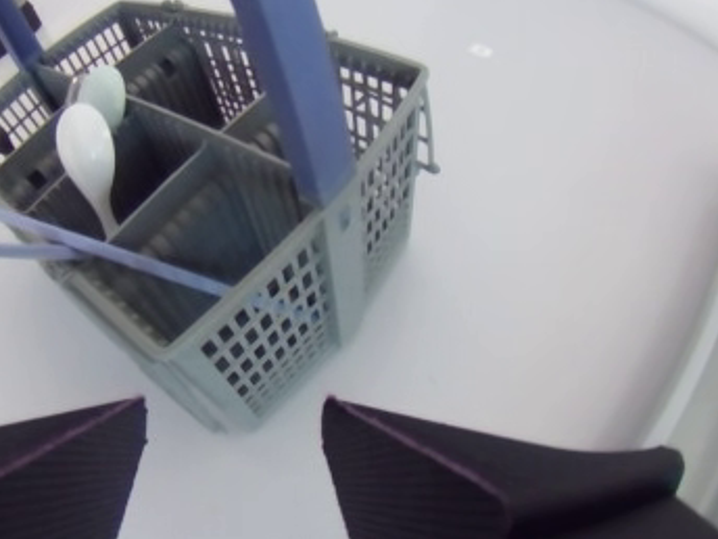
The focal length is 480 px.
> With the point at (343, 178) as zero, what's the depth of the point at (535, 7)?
about 11.2 inches
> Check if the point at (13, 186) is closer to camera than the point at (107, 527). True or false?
false
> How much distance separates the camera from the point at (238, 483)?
about 8.3 inches
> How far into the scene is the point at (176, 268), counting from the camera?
about 6.8 inches
